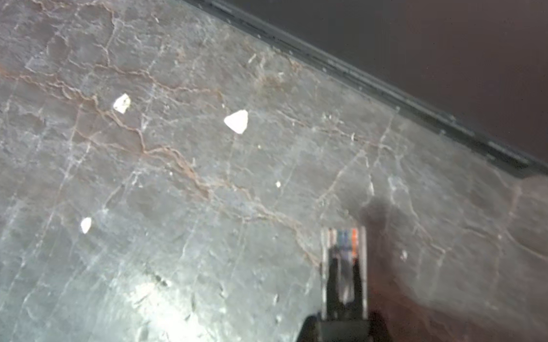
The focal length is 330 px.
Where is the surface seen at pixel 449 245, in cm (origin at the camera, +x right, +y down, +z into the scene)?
(5.5, 2.2, 9.6)

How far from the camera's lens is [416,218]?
10.1 centimetres

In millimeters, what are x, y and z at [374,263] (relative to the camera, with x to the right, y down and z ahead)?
(33, 27, 102)

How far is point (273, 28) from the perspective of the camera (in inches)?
4.01

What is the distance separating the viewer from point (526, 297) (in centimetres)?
8.8

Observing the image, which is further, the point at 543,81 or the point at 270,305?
the point at 270,305

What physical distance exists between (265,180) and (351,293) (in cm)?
4.7

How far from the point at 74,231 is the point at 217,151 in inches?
2.26

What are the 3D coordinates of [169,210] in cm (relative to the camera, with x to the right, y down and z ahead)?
(-3.5, 1.3, 12.7)

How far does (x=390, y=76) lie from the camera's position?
0.285 feet

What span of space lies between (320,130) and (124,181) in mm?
75

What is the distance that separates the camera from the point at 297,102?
0.397 feet

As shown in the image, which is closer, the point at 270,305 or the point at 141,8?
the point at 270,305

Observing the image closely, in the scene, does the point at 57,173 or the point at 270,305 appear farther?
the point at 57,173

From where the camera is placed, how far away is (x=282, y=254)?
11.2cm

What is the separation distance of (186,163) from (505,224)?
0.364 ft

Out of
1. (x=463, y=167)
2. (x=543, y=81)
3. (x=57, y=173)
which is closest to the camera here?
(x=543, y=81)

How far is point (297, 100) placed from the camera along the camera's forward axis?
0.121 m

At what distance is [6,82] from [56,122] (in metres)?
0.033

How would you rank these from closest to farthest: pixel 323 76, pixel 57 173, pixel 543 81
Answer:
pixel 543 81 → pixel 323 76 → pixel 57 173

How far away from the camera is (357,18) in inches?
3.67

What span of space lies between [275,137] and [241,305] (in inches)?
2.10

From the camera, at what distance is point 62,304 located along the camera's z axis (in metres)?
0.132
